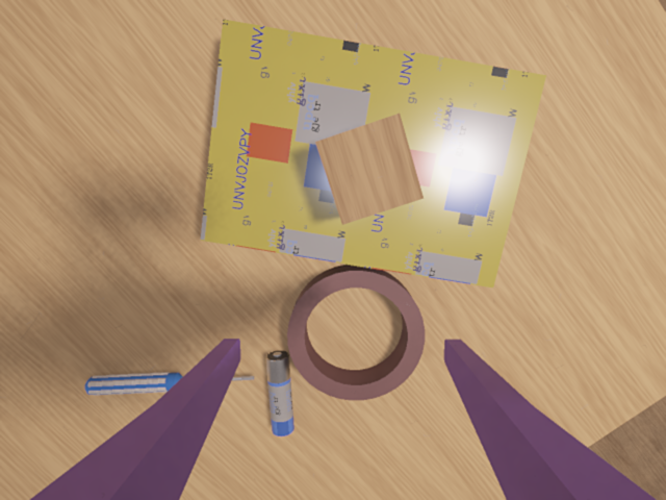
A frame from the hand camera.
Operator: Need depth of the spot at pixel <342, 365> from the camera. Answer in centimeters. Answer in JSON.
Robot: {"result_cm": 30.6}
Operator: depth check: the book near <344, 92> beyond the battery near <280, 393>? Answer in JSON.
Robot: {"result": false}
Operator: What's the camera's distance to the block near <369, 169>, in centimeters? Answer in JSON.
Robot: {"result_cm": 19.8}
Operator: Could you estimate how far the screwdriver near <136, 382> is from the camera, in centimeters? Answer in JSON.
Robot: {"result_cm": 29.5}
Operator: Judging from the image, how far is the book near <344, 92> from the screwdriver near <136, 382>, in centimeters? Answer in JSON.
Robot: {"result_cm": 26.6}
